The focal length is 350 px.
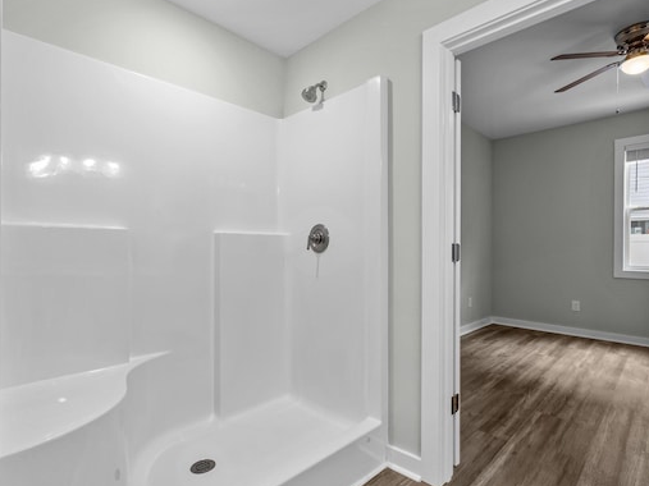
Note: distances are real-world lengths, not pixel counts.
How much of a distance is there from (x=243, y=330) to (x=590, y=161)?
435 cm

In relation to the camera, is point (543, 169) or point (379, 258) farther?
point (543, 169)

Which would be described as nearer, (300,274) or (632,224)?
(300,274)

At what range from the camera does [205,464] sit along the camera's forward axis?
1568 mm

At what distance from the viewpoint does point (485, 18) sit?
140 cm

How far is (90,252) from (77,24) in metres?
0.98

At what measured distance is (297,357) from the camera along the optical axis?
2109 mm

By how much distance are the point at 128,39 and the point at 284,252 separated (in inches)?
51.7

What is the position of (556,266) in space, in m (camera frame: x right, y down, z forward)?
(2.88, 0.30, 4.26)

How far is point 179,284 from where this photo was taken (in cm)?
181

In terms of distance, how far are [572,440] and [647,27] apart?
2623mm

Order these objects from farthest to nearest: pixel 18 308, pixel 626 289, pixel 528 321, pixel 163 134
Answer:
1. pixel 528 321
2. pixel 626 289
3. pixel 163 134
4. pixel 18 308

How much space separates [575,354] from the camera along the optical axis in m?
3.35

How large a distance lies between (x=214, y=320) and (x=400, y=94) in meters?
1.49

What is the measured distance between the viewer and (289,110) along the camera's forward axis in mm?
2299

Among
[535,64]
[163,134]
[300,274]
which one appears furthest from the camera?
[535,64]

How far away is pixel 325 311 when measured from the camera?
6.37 feet

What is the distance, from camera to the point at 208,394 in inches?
74.0

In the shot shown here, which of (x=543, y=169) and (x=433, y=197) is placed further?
(x=543, y=169)

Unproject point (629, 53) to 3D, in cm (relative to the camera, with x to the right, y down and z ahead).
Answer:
(217, -135, 244)

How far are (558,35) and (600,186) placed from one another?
230 cm

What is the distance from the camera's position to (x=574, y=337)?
158 inches

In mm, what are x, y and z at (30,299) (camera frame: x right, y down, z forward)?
(-1113, 217, 1390)
